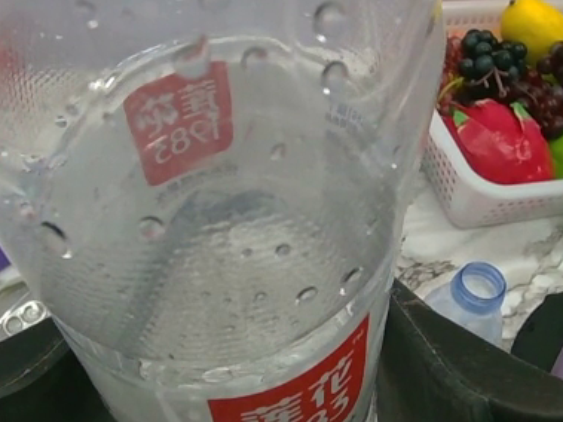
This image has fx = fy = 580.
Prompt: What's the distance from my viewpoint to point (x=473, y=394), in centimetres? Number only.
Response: 7.0

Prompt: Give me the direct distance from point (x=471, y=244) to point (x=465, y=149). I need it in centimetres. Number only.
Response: 9.6

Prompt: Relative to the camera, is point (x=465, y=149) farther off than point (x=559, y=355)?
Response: Yes

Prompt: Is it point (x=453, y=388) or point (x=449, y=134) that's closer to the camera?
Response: point (x=453, y=388)

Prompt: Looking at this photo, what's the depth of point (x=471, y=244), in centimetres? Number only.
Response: 56.9

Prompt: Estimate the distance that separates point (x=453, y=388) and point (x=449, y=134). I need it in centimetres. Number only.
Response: 45.8

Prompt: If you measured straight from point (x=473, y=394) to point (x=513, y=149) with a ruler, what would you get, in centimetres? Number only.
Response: 50.0

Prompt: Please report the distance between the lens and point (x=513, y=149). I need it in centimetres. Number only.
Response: 52.7

